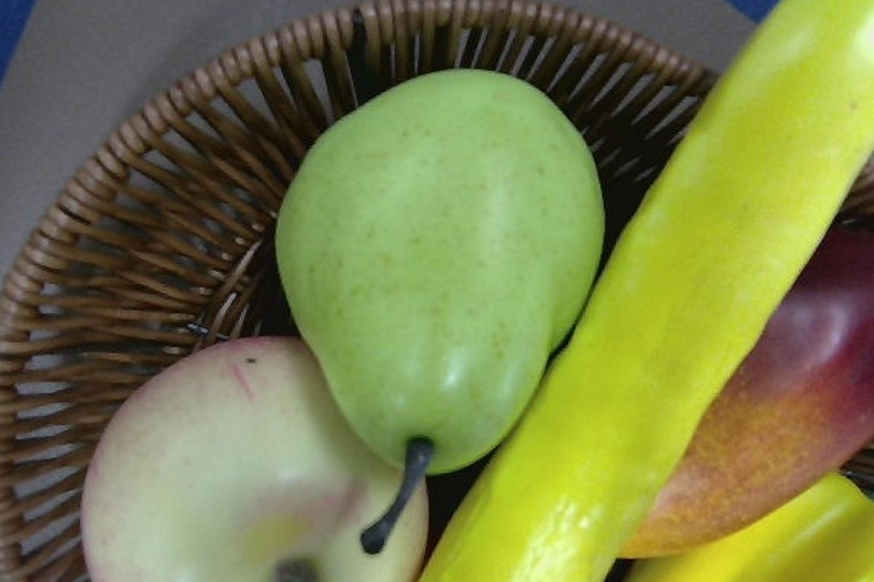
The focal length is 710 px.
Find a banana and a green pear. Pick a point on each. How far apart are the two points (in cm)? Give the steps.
Banana: at (636, 360), depth ≈ 14.6 cm
Green pear: at (438, 251), depth ≈ 13.0 cm
Gap across the image ≈ 4.7 cm
Depth gap = 14.6 − 13.0 = 1.6 cm
Straight-line distance = √(gap across the image² + depth gap²) = √(4.7² + 1.6²) = 5.0 cm
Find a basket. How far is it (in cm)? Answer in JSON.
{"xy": [82, 267], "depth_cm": 16.6}
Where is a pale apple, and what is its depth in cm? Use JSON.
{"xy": [235, 513], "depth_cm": 14.1}
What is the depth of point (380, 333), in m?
0.131
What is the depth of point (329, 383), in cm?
14.4
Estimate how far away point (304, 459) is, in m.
0.145
